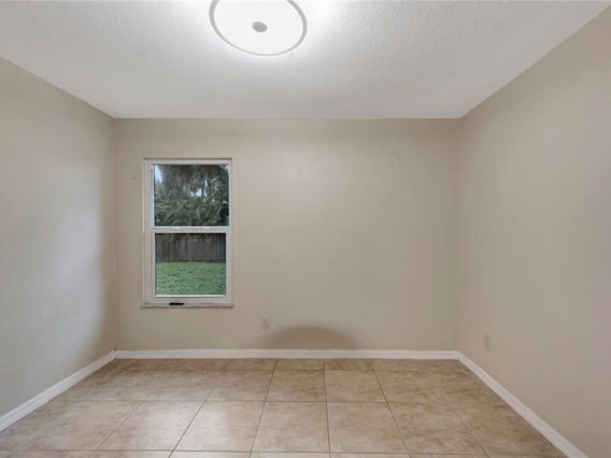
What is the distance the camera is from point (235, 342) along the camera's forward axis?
2855 mm

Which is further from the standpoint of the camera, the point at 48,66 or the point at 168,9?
the point at 48,66

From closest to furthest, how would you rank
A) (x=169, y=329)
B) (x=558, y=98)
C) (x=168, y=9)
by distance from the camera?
(x=168, y=9) < (x=558, y=98) < (x=169, y=329)

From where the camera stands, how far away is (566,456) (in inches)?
62.8

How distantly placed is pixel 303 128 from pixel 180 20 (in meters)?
1.50

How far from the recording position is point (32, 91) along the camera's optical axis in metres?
2.04

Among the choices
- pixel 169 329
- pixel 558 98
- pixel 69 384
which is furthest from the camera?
pixel 169 329

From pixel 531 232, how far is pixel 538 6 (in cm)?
127

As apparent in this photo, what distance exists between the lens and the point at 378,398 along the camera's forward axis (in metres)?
2.16

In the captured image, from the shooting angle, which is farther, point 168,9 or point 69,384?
point 69,384

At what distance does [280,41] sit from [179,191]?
1.94 meters

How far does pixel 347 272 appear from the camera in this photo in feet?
9.31

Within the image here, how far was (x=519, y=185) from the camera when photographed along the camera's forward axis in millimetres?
2004

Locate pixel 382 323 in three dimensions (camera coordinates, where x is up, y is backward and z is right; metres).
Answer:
(-0.93, -2.83, 0.76)

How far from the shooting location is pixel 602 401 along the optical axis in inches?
55.2

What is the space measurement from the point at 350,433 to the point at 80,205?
2.72m

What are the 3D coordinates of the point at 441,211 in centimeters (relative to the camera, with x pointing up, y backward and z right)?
(17, -282, 135)

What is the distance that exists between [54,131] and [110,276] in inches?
53.1

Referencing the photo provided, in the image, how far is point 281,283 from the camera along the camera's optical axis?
112 inches

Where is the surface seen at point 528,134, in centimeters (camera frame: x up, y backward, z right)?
(63, -190, 150)

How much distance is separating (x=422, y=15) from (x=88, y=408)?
324cm

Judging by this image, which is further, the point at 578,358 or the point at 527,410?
the point at 527,410

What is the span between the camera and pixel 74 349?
2.40m
